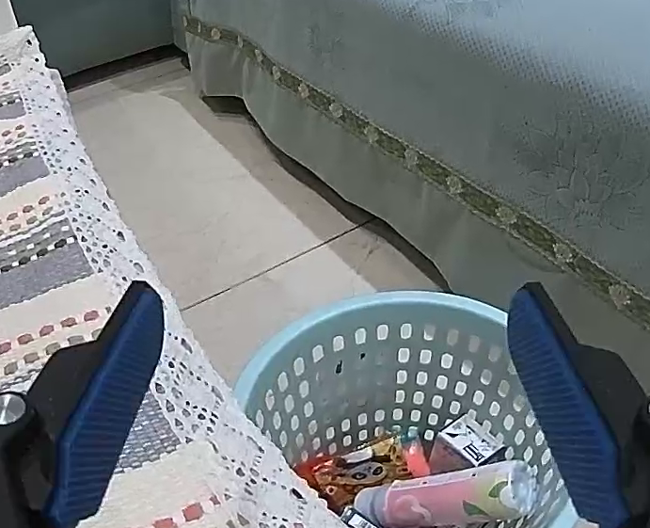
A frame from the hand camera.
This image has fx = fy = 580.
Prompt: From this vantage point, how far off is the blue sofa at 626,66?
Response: 472 millimetres

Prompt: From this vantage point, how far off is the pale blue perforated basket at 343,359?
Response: 513 millimetres

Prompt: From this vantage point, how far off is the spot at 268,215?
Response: 987 millimetres

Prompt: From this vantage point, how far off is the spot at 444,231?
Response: 762 millimetres

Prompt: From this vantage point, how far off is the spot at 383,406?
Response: 566 millimetres

